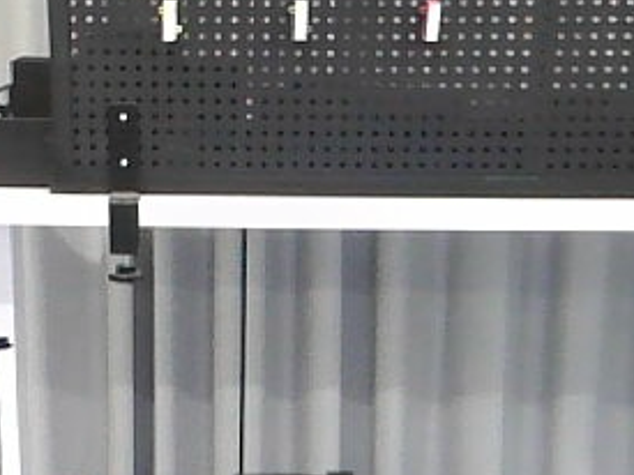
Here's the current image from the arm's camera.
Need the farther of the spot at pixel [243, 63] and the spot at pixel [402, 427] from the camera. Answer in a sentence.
The spot at pixel [402, 427] is farther.

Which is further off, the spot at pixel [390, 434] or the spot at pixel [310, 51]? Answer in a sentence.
I'd go with the spot at pixel [390, 434].

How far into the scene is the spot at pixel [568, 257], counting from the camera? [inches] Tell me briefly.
Depth: 73.7 inches.

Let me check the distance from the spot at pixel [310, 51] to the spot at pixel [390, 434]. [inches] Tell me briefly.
About 37.3 inches.

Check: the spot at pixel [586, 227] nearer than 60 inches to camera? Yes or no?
Yes

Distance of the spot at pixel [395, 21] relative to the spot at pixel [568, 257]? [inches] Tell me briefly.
Close to 33.6 inches.

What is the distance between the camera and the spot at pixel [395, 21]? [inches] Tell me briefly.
Around 44.1 inches.

